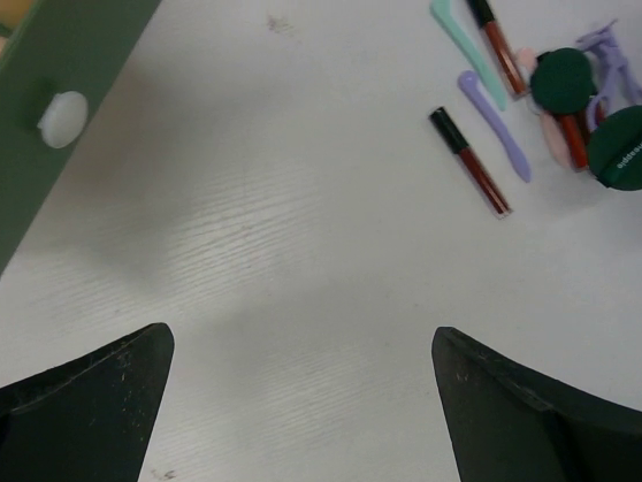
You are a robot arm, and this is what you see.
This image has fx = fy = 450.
<question>Moving left or right — which one takes the gripper away from the white knob located at 65,117?</question>
<answer>right</answer>
<question>If the gripper stays perfectly still, does the box located at 24,150 have to move to the right to line up with it? True or false?</question>
<answer>true</answer>
